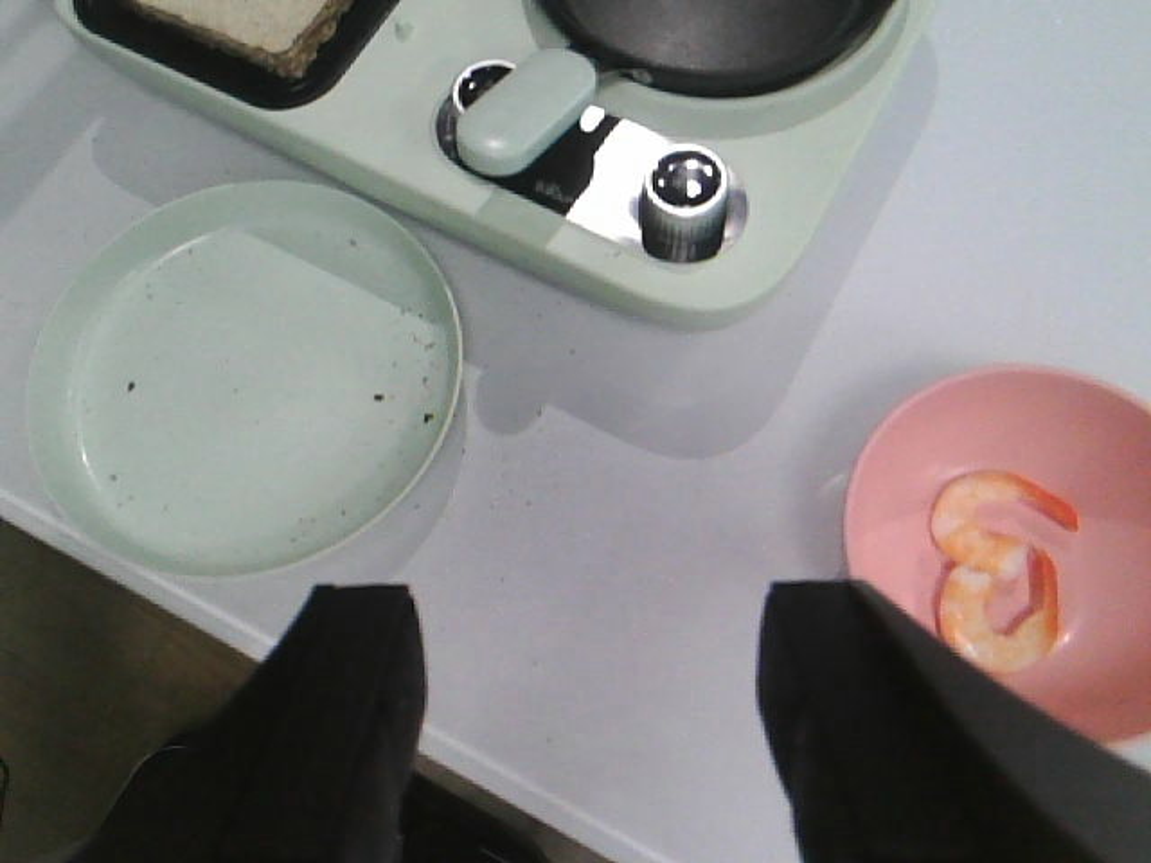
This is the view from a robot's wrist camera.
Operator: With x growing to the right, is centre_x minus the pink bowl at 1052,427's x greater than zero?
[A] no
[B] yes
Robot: [A] no
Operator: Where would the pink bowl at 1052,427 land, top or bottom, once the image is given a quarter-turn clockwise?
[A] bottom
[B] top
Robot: [A] bottom
